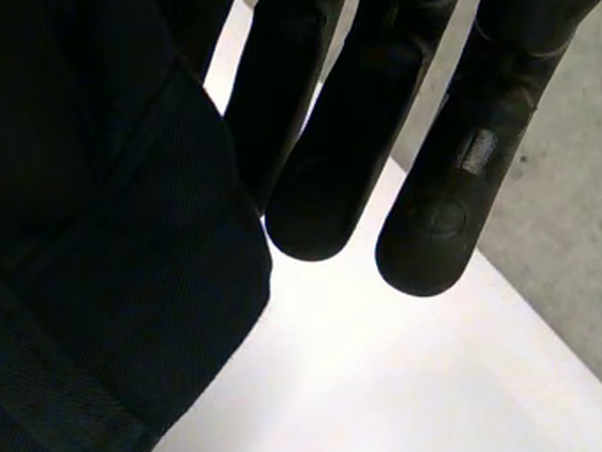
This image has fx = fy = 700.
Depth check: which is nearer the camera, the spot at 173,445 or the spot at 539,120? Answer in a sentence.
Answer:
Comparing the spot at 173,445 and the spot at 539,120, the smaller distance from the camera belongs to the spot at 173,445.
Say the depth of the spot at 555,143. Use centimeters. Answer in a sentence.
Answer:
From the lens, the spot at 555,143 is about 58.9 centimeters away.
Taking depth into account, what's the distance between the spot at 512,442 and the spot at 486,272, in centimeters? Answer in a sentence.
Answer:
The spot at 486,272 lies at a distance from the spot at 512,442 of about 20.8 centimeters.
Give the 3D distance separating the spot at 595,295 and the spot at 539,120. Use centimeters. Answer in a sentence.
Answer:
A string stretched from the spot at 595,295 to the spot at 539,120 would measure 14.9 centimeters.
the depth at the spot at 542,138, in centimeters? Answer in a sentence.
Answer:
The distance between the camera and the spot at 542,138 comes out to 59.3 centimeters.
